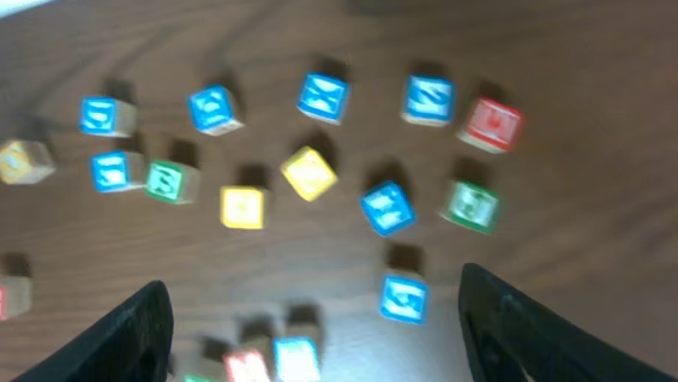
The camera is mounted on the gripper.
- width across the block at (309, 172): 1.2 inches.
